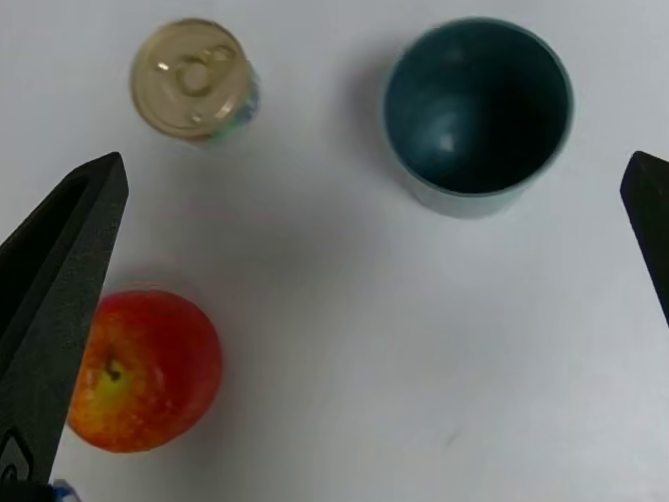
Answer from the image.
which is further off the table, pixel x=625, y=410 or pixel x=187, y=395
pixel x=187, y=395
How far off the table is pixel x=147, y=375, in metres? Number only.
0.069
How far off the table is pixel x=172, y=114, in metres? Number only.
0.037
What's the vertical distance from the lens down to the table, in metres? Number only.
0.356
